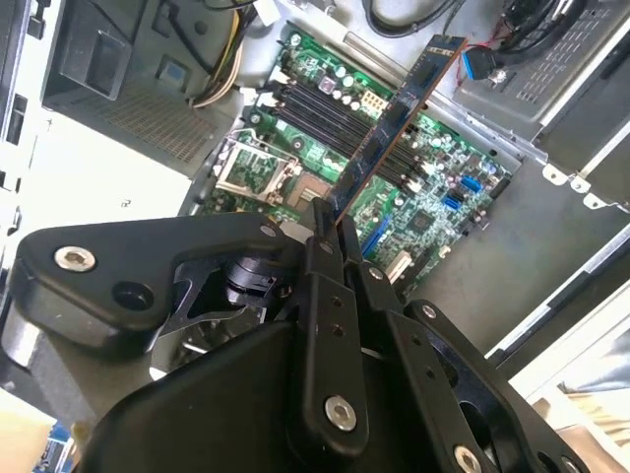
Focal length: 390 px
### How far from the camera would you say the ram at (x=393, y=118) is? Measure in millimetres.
143 mm

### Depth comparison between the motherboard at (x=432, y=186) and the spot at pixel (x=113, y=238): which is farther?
the motherboard at (x=432, y=186)

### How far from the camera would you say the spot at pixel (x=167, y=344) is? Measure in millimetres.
293 mm

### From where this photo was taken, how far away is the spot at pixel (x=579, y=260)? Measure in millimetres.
277 mm

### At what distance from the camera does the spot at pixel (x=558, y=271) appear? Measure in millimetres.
287 mm

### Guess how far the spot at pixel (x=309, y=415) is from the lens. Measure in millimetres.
60 mm

